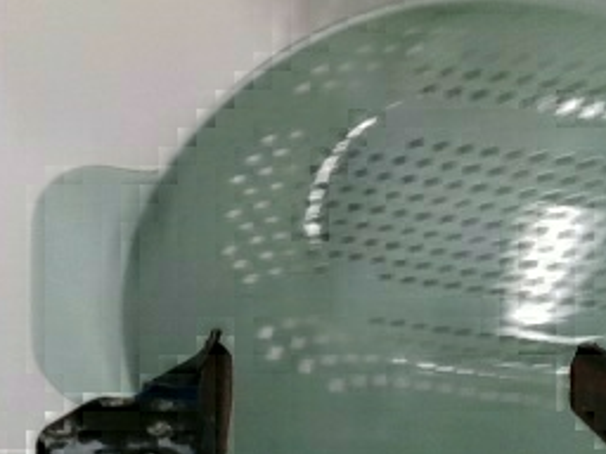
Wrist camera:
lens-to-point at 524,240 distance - 10 inches.
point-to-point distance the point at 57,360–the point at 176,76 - 4 inches.
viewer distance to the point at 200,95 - 10 inches.
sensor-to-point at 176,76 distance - 10 inches.
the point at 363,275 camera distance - 10 inches.
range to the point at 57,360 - 10 inches.
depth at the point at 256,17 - 10 inches.
